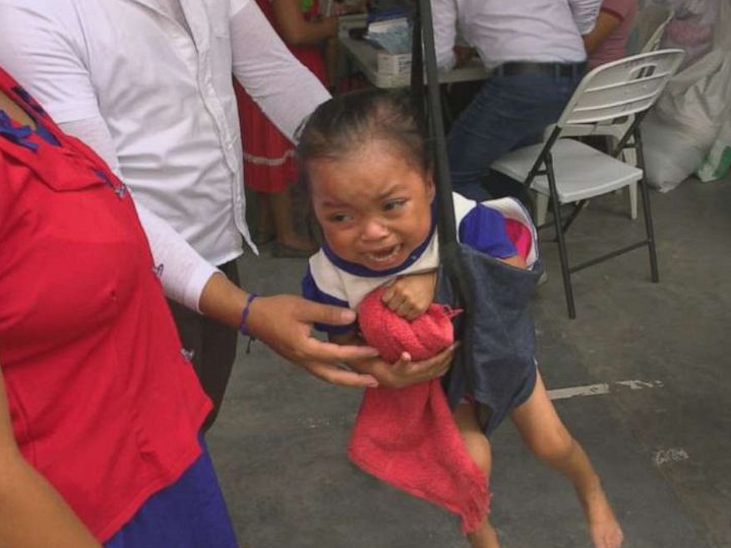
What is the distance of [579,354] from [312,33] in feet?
5.61

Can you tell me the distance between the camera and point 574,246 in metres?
4.01

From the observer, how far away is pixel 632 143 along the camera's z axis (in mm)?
4109

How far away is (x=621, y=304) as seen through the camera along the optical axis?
3491 millimetres

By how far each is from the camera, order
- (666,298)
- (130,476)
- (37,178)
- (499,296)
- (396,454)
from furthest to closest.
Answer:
(666,298) → (396,454) → (499,296) → (130,476) → (37,178)

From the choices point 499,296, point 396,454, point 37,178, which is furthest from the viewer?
point 396,454

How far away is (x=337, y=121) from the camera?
4.10 feet

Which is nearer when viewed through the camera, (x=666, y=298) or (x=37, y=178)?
(x=37, y=178)

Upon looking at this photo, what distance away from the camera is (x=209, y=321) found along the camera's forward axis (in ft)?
5.73

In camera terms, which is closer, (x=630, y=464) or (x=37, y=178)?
(x=37, y=178)

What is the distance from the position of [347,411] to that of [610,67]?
5.13 feet

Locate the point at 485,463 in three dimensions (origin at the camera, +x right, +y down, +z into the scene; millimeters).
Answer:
(215, 340, 1552)

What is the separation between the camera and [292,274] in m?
3.82

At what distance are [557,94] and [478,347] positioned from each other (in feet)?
7.36

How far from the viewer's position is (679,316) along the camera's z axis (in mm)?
3387

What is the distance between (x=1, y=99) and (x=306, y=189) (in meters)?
0.49

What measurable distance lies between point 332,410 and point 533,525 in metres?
0.81

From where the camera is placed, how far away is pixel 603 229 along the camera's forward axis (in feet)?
13.6

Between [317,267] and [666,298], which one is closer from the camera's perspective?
[317,267]

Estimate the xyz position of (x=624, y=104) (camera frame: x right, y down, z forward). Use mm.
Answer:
(1008, -662, 3389)

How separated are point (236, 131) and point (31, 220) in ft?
2.62

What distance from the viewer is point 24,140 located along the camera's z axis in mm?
861

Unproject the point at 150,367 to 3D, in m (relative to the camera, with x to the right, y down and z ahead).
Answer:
(-0.27, 0.12, 1.06)
